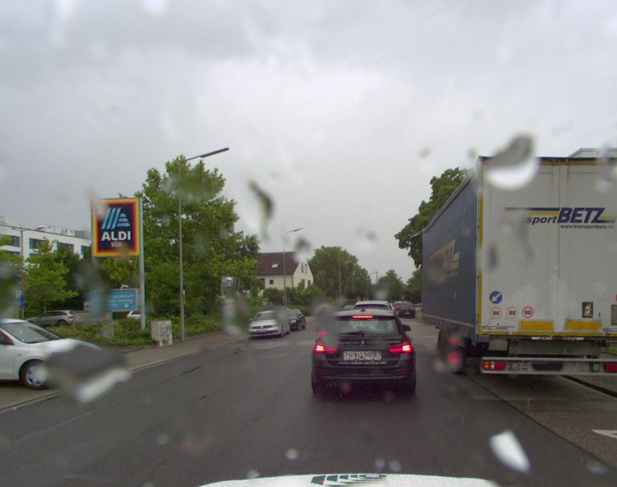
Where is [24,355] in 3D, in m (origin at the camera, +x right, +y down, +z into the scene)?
(-5.94, 2.38, 9.96)

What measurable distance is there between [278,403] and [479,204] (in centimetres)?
441

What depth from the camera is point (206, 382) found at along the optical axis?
9.17 m

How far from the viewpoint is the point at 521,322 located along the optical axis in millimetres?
6924

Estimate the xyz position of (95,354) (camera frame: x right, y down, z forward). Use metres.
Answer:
(-4.87, 2.57, 10.79)

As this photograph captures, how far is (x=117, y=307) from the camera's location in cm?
2023

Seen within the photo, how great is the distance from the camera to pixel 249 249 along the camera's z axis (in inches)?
1616

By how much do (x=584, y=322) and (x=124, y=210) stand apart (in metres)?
18.6

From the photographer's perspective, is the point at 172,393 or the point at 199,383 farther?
the point at 199,383

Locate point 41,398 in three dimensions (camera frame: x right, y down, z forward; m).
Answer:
(-5.12, 2.98, 8.99)

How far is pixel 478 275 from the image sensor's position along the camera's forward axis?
7158mm

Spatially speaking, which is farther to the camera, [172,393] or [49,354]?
[49,354]

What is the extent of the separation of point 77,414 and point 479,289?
656cm

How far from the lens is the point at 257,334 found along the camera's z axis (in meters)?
23.0

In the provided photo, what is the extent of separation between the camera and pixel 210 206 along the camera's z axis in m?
32.8

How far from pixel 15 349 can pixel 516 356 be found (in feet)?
35.3

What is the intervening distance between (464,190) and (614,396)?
13.5 ft

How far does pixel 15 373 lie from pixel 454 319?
9209 mm

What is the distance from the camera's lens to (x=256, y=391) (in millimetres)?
7924

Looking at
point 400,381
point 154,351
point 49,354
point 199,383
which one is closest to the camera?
point 400,381

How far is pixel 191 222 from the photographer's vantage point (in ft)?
98.7

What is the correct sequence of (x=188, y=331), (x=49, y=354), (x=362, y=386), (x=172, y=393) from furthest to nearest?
1. (x=188, y=331)
2. (x=49, y=354)
3. (x=172, y=393)
4. (x=362, y=386)

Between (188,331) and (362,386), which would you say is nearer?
(362,386)
